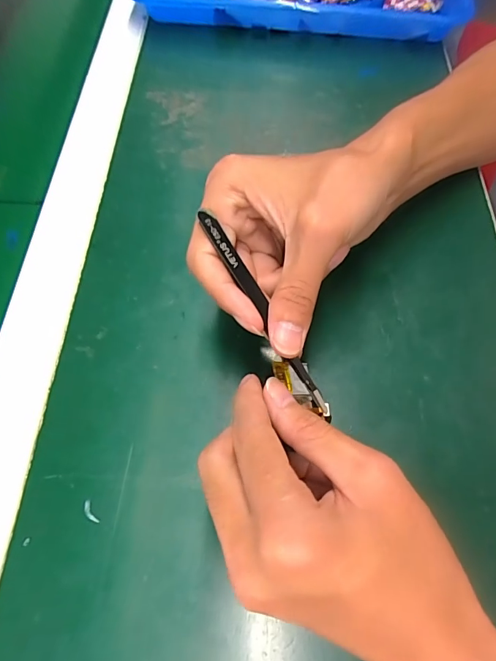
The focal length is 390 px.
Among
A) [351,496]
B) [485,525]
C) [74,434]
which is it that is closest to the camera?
[351,496]

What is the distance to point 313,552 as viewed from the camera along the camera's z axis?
117 millimetres

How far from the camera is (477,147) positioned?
0.279 m

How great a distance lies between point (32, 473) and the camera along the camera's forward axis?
0.214 m

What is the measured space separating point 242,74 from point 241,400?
0.345 meters

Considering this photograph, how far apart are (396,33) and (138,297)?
1.190ft

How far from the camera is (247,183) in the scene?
0.676 ft

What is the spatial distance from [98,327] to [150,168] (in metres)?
0.145

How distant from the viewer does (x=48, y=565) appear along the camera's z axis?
189mm

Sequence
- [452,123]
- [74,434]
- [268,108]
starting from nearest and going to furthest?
[74,434], [452,123], [268,108]

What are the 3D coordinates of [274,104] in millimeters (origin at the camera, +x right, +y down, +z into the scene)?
(25, -192, 365)

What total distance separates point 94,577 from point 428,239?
0.979 ft

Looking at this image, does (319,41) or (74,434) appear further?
(319,41)

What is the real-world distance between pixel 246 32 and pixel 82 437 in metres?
0.416

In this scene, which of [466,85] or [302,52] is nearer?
[466,85]

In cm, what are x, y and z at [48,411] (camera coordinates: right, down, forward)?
(-11.5, 5.1, 23.2)

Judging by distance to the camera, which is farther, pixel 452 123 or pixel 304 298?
pixel 452 123

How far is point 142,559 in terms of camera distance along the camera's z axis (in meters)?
0.188

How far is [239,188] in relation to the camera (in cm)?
20.6

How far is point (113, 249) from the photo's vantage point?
291 mm

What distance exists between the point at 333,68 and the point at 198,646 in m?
0.476

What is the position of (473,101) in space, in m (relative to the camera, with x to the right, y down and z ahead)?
(0.153, -0.150, 0.269)

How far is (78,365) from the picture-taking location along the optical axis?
0.245 m
